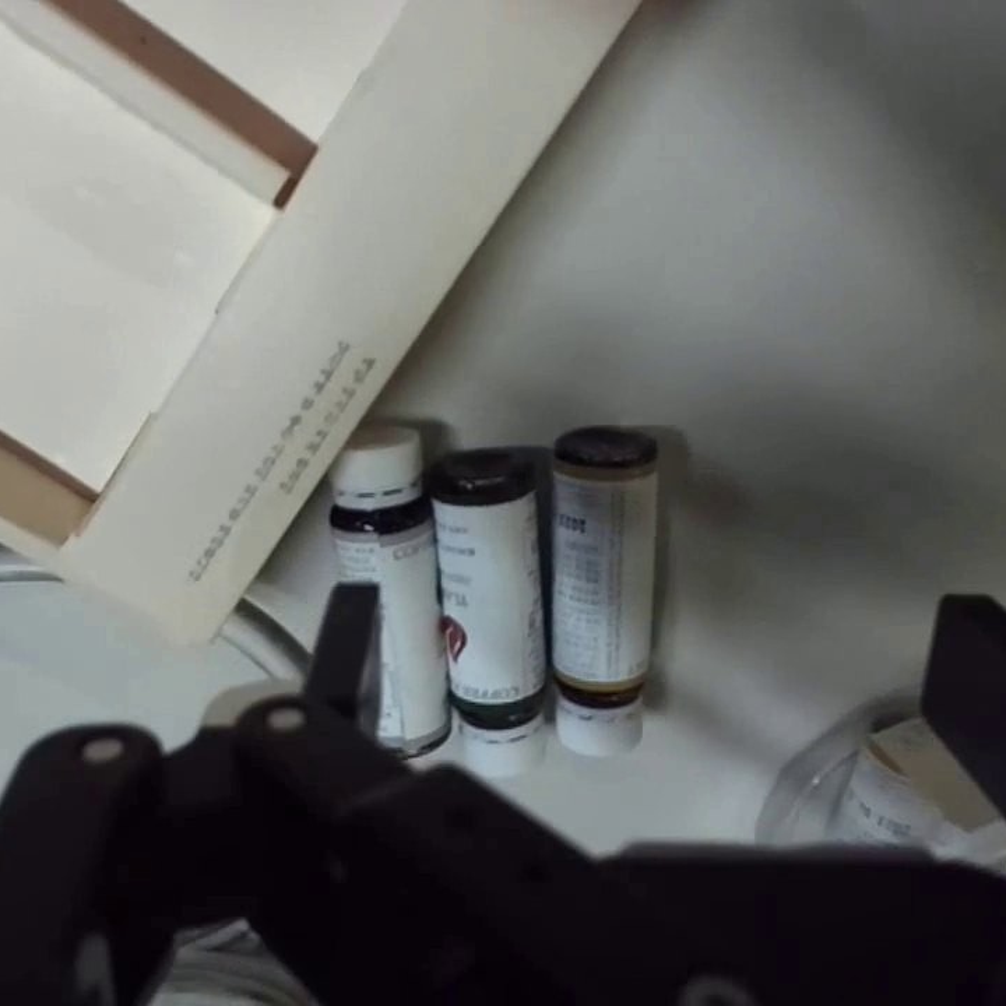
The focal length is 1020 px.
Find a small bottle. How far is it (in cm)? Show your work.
Position in the image: (479, 479)
Edges: (445, 615), (543, 610)
Size in pixels = sqrt((543 - 445)**2 + (615 - 610)**2) = 98 px
Actual size ~ 2.3 cm
Depth = focal length * actual size / size in pixels = 1020 * 2.3 / 98 = 23.9 cm
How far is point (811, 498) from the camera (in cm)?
25.4
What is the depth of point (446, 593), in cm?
24.0
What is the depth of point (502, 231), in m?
0.228
